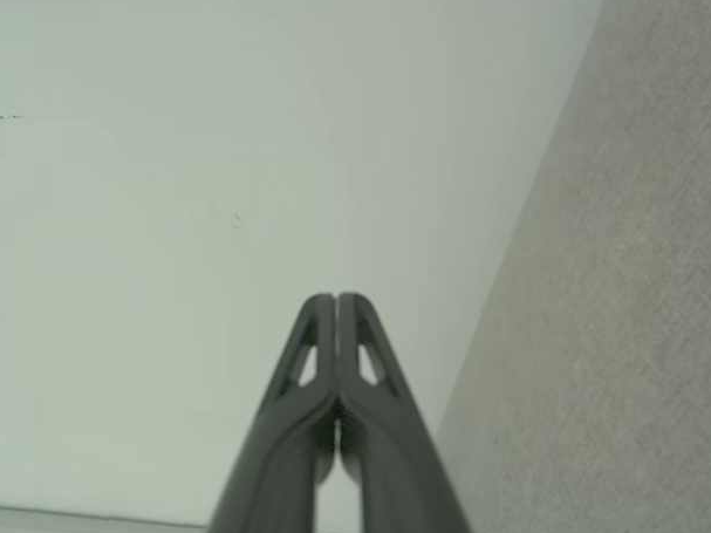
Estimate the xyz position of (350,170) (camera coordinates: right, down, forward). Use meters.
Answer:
(-0.006, -0.104, 0.624)

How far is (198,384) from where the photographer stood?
80.7cm

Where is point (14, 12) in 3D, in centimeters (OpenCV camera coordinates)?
(-33.4, -24.9, 54.4)

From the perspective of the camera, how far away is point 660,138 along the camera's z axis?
258mm

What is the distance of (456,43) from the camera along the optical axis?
549 millimetres

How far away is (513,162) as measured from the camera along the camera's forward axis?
2.011 feet

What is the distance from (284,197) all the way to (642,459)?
48.3 centimetres

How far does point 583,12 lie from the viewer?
529mm

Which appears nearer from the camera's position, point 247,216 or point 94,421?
point 247,216

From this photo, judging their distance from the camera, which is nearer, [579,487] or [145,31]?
[579,487]

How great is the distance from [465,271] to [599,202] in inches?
15.29

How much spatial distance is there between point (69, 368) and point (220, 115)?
0.443 m

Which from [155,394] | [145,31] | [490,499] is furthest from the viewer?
[155,394]

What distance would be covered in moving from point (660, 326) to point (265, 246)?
504mm

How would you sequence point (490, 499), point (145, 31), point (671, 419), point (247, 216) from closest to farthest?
point (671, 419), point (490, 499), point (145, 31), point (247, 216)

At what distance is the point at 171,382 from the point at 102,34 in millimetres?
467

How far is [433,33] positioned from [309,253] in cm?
27.8

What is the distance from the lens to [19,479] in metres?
0.870

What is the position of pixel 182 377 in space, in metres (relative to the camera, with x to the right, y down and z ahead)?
(-0.246, 0.158, 0.799)

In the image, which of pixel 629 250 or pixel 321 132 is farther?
pixel 321 132

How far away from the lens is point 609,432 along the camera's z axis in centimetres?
25.7

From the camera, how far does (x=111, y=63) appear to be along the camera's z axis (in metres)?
0.568

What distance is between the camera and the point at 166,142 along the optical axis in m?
0.611
